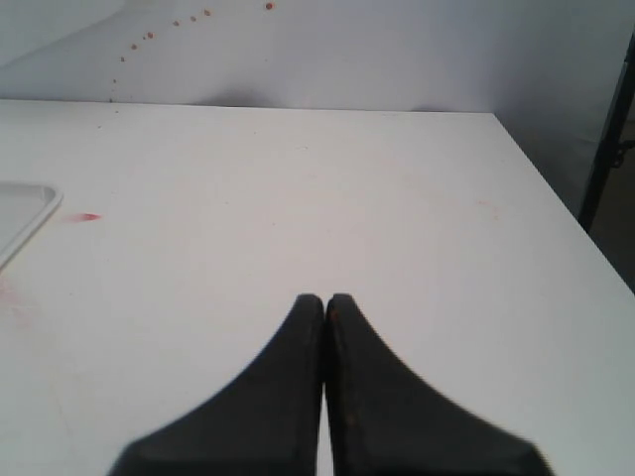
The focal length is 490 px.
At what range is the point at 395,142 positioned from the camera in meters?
0.649

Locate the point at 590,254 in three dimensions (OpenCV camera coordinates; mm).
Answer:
(255, 34, 459)

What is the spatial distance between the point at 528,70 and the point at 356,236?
431 millimetres

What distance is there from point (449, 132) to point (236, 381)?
0.656 meters

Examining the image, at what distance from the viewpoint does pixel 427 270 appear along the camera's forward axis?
1.399ft

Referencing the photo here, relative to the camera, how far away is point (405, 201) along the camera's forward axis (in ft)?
1.712

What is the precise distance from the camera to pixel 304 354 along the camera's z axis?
0.087 meters

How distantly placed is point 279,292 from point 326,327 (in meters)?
0.299

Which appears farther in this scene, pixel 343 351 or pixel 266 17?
pixel 266 17

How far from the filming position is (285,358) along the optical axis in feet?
0.278

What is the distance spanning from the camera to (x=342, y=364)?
0.277 ft

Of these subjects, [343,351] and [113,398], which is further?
[113,398]

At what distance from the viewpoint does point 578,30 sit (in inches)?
26.68

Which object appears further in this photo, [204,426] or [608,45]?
[608,45]

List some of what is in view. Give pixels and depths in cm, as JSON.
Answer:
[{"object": "dark post", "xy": [609, 129], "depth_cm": 74.4}]

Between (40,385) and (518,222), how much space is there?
0.435 m

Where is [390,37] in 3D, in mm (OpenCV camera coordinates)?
(104, -255, 691)

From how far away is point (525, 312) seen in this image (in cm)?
38.7
